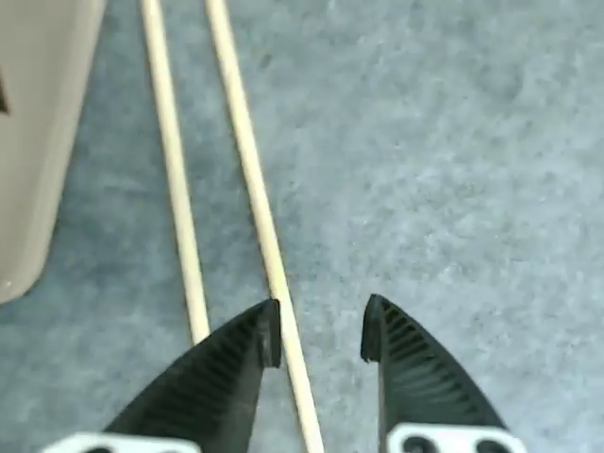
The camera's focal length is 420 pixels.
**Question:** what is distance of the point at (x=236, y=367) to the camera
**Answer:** It's 99 millimeters away.

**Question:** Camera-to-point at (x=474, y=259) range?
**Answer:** 157 millimeters, roughly.

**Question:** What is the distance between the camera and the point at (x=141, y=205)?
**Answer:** The point at (x=141, y=205) sits about 145 millimeters away.

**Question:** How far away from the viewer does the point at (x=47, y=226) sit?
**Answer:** 141 millimeters, roughly.

